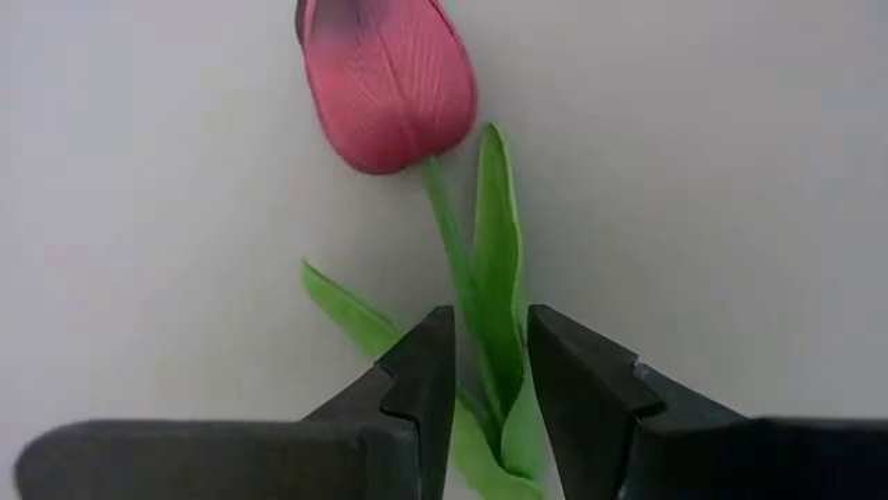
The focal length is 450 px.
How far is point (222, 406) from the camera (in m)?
0.128
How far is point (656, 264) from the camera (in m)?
0.122
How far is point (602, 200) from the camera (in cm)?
11.9
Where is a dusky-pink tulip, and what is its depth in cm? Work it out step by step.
Position in the image: (390, 71)
Endpoints: (313, 94), (468, 57)
Size in the image = √((468 − 313)² + (94 − 57)²) = 159 px
True size ≈ 3.4 cm
Distance from the camera = focal length × true size ÷ size in the image = 450 × 3.4 ÷ 159 = 9.6 cm
